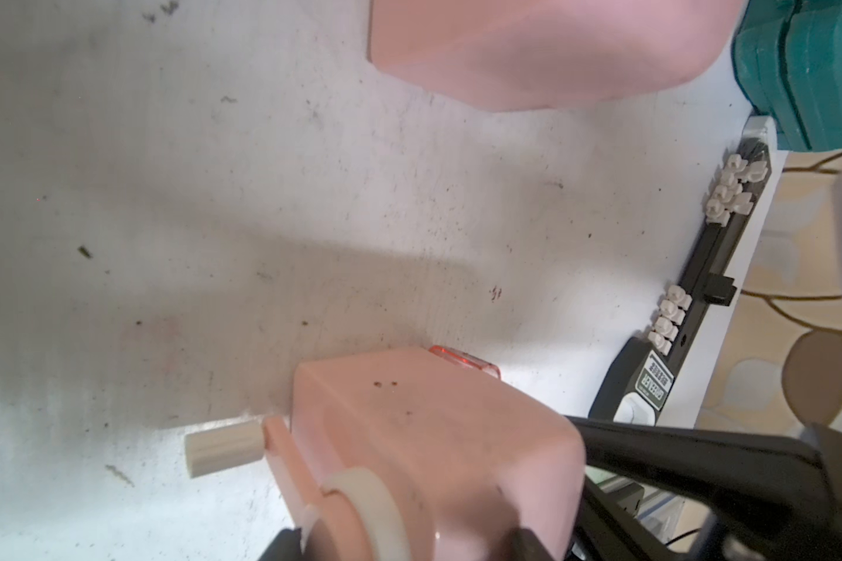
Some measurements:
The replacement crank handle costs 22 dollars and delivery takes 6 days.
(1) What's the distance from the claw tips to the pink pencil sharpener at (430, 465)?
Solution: 22 millimeters
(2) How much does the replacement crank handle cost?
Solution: The replacement crank handle costs 22 dollars.
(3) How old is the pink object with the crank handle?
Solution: Can't tell from the photo.
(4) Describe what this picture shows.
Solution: A pink boxy device with a crank handle is held by a black gripper over a scuffed white surface, with another pink object, a teal object and a black strip with white fittings nearby.
